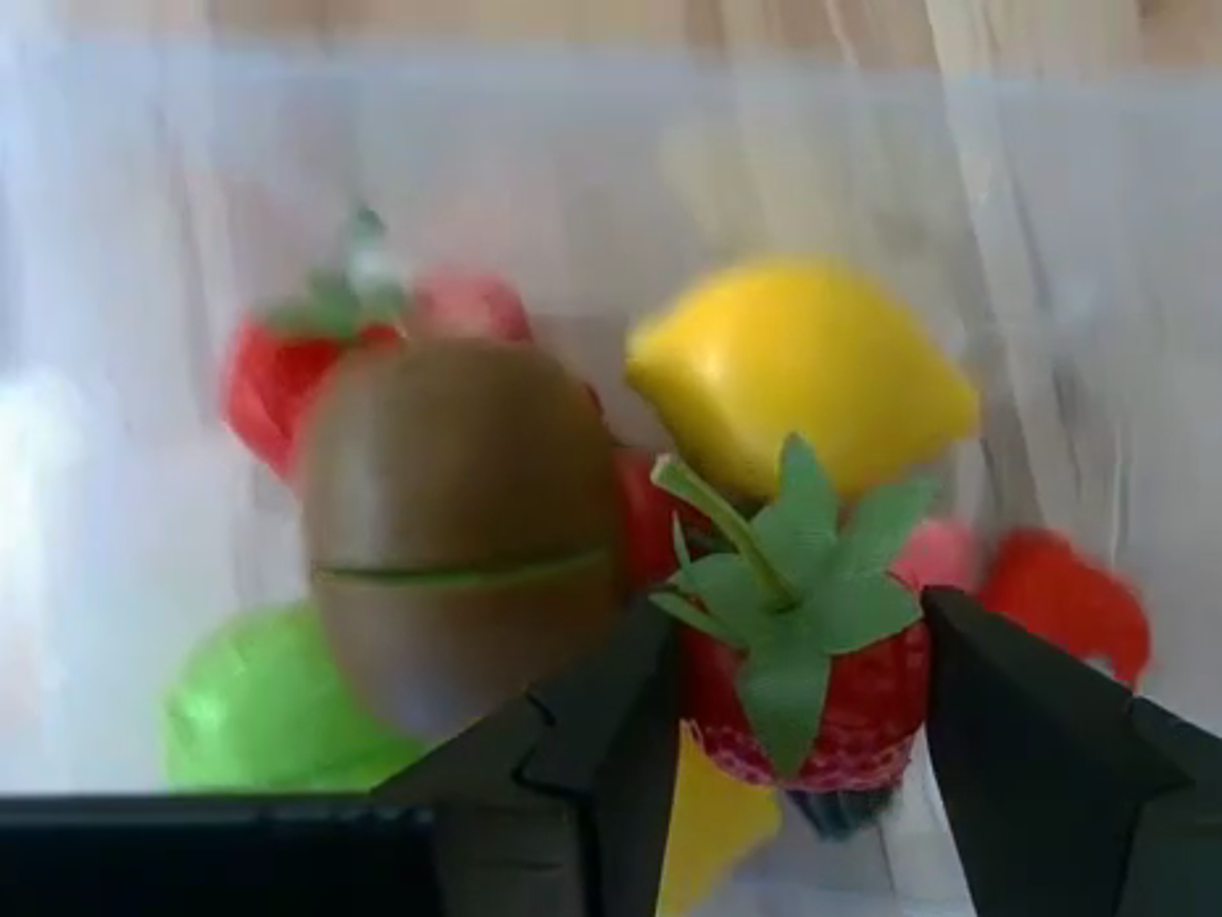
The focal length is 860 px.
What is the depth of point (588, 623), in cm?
12.6
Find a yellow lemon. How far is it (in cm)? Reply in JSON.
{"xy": [788, 351], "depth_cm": 14.2}
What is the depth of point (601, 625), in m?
0.127
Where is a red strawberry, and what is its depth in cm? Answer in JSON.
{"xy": [1052, 591], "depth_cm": 14.7}
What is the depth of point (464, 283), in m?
0.173
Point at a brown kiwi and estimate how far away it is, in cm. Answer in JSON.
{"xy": [459, 449], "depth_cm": 12.1}
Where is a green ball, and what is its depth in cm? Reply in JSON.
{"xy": [272, 733], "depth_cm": 14.0}
